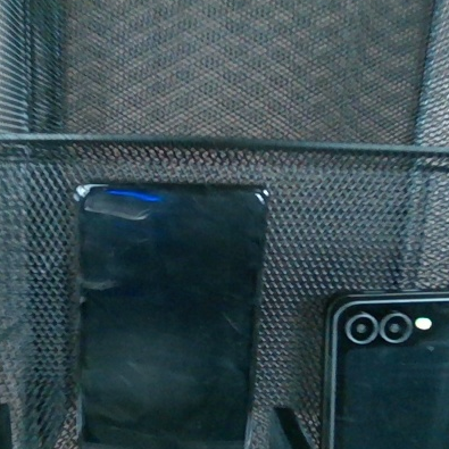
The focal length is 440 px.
how far from the phone at pixel 416,360 are the gripper tips right now 10.9 centimetres.
